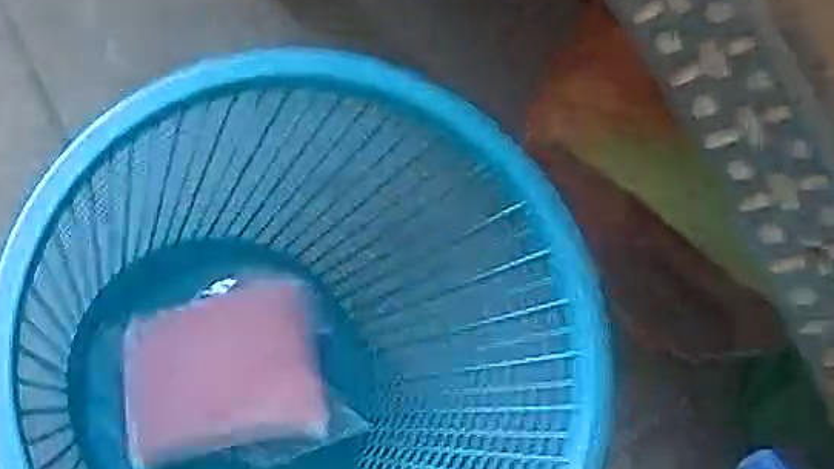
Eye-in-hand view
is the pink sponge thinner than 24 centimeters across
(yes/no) yes
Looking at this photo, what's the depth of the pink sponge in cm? 48.5 centimeters
